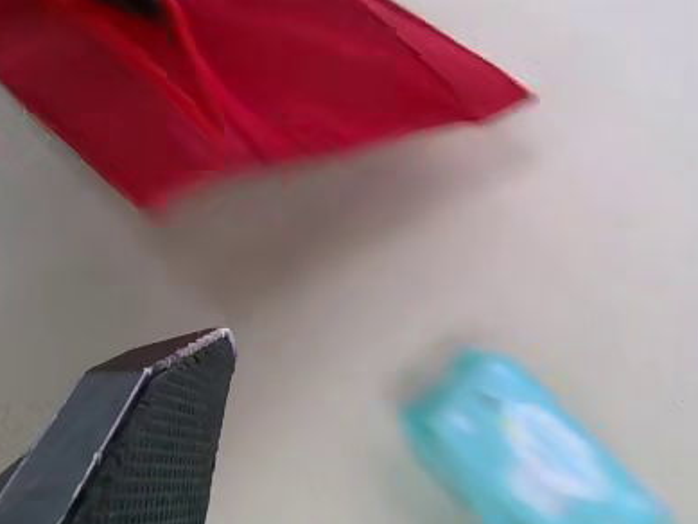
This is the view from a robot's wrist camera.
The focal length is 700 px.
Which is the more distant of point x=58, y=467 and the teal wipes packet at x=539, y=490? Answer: The teal wipes packet at x=539, y=490
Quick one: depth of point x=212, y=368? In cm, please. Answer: 9.5 cm
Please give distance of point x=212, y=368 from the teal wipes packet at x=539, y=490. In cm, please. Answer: 14.9 cm
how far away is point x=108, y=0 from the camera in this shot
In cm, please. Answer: 26.6 cm
